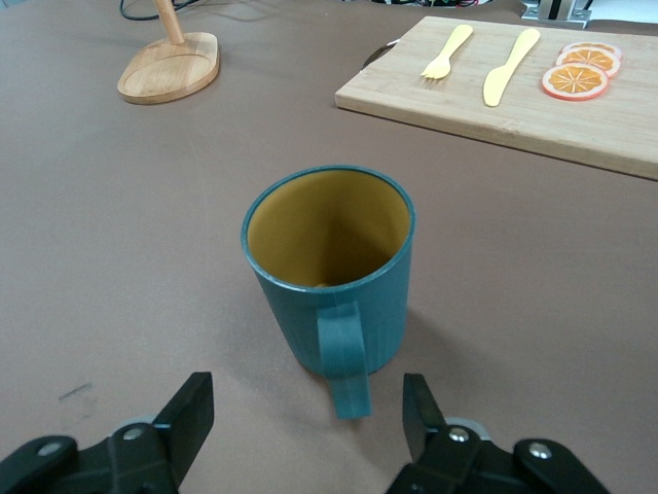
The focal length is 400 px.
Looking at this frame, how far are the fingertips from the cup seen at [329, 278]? About 11.8 centimetres
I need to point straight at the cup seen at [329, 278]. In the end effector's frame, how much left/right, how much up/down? 0.8 centimetres right / 3.4 centimetres up
